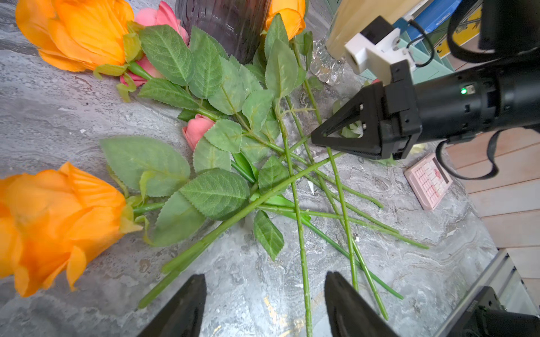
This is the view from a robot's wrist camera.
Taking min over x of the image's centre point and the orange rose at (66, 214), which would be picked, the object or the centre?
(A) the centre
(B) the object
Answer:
B
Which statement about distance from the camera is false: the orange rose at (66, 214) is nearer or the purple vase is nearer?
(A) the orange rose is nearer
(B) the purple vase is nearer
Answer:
B
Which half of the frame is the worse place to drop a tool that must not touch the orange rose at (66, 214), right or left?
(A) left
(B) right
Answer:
A
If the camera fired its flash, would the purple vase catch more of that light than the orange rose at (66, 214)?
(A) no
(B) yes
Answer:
A
